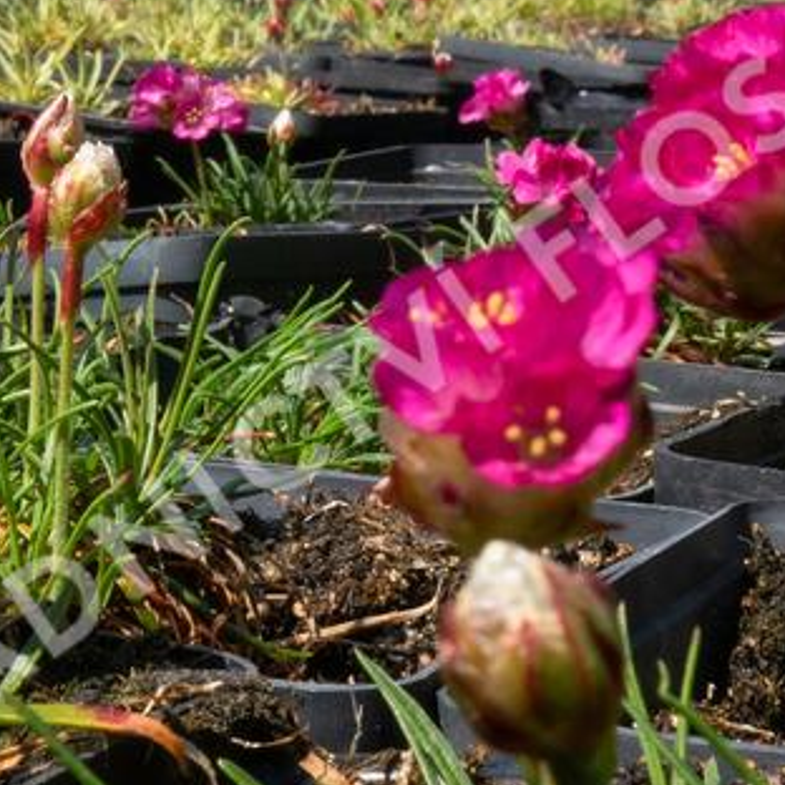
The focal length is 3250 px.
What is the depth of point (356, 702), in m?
0.454
